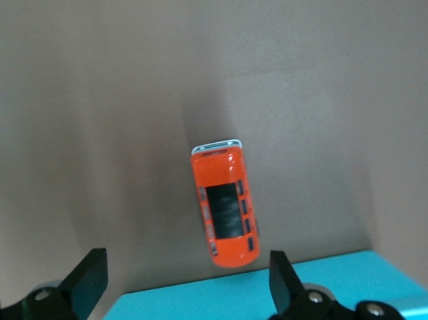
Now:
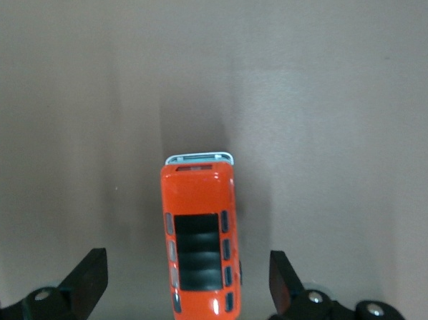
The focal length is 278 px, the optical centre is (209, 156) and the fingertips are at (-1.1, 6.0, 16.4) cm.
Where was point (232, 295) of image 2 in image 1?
[251, 239]
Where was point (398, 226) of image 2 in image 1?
[372, 179]
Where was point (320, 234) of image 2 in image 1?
[313, 192]
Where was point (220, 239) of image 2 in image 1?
[238, 200]
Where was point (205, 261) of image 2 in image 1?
[229, 217]
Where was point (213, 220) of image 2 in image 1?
[232, 188]
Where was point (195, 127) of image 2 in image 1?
[210, 123]
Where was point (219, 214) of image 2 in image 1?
[236, 183]
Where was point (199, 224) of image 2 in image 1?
[222, 191]
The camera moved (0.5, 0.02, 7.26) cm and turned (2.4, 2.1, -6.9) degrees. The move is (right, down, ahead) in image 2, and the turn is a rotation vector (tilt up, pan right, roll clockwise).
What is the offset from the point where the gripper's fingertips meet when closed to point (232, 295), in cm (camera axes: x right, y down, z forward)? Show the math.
In image 1: (251, 239)
Lens distortion: small
Corrected for the turn = (251, 239) rotated by (-2.4, -2.1, 6.9) degrees = (230, 255)
Disparity in y = 255 − 295 = -40 px
Pixels from centre = 255 − 156 = 99 px
Depth = (focal length × move down − pixels from centre × move ahead) / disparity = (278 × 0.02 − 99 × 7.26) / (-40) = (5.56 − 718.74) / (-40) = -713.18 / (-40) = 17.8 cm
Right of the camera = (x − centre x) × depth / focal length = (232 − 209) × 17.8 / 278 = 1.5 cm
Down from the camera = (y − centre y) × depth / focal length = (295 − 156) × 17.8 / 278 = 8.9 cm
From the fingertips = (right, down, depth) − fingertips = (1.5, 8.9, 17.8) − (-1.1, 6.0, 16.4) = (2.6, 2.9, 1.4) cm
Would closing now pinch that exact spot? no
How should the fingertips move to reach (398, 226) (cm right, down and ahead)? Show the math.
In image 1: (372, 179)
Lens distortion: small
Corrected for the turn = (372, 179) rotated by (-2.4, -2.1, 6.9) degrees = (355, 209)
Disparity in x = 355 − 398 = -43 px
Pixels from centre = 355 − 209 = 146 px
Depth = (focal length × move right − pixels from centre × move ahead) / disparity = (278 × 0.5 − 146 × 7.26) / (-43) = (139 − 1059.96) / (-43) = -920.96 / (-43) = 21.4 cm
Right of the camera ≈ 14.7 cm
Down from the camera ≈ 5.4 cm
From the fingertips = (right, down, depth) − fingertips = (14.7, 5.4, 21.4) − (-1.1, 6.0, 16.4) = (15.8, -0.6, 5.0) cm
Would closing now pinch that exact spot? no
